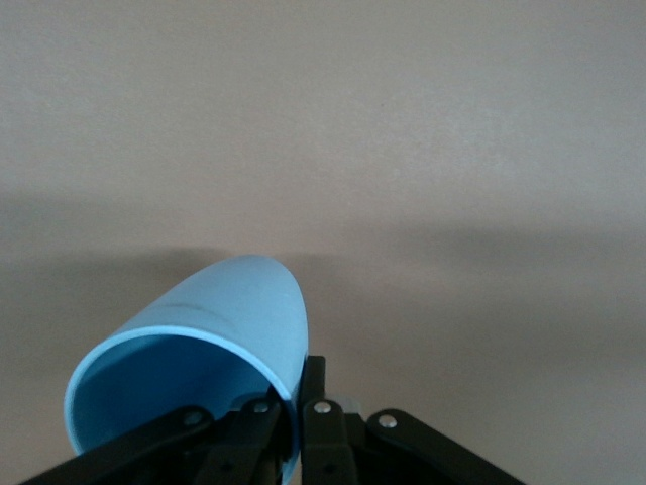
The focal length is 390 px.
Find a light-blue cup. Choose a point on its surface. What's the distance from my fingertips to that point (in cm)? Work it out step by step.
Where the fingertips would meet: pixel (301, 394), depth ~ 16.4 cm
Light-blue cup: pixel (223, 337), depth ~ 11.6 cm
Ahead = object depth - fingertip depth = 11.6 - 16.4 = -4.8 cm
Right of the fingertips ~ -2.0 cm
Down from the fingertips ~ -3.5 cm
Total distance = sqrt(ahead**2 + right**2 + down**2) = sqrt((-4.8)**2 + (-2.0)**2 + (-3.5)**2) = 6.3 cm
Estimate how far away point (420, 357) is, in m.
0.33
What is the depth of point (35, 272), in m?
0.26
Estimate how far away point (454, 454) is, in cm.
9.9
